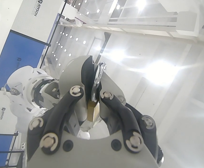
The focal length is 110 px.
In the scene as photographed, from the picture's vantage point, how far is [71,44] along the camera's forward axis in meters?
7.218

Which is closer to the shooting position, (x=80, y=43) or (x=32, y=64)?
(x=32, y=64)

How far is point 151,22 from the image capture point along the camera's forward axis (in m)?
4.428

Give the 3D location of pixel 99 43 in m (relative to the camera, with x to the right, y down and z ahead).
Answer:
(-0.165, -2.365, 6.355)

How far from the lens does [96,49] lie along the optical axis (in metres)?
6.457

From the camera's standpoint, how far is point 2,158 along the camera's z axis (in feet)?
12.255

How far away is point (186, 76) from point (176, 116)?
4.084 feet

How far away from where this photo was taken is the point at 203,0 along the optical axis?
2.844 metres

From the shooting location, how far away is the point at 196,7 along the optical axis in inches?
121.48

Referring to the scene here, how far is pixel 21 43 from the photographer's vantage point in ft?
8.436

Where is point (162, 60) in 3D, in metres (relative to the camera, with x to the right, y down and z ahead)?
(2.169, -0.835, 4.070)

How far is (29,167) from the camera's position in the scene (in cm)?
6.9

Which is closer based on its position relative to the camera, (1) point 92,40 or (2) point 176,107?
(2) point 176,107

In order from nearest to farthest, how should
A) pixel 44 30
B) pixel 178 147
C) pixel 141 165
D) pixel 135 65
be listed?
1. pixel 141 165
2. pixel 44 30
3. pixel 178 147
4. pixel 135 65

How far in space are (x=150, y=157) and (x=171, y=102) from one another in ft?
14.012

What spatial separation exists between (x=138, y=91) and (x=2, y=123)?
15.305 feet

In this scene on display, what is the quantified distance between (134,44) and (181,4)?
2194 millimetres

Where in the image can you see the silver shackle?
[99, 73]
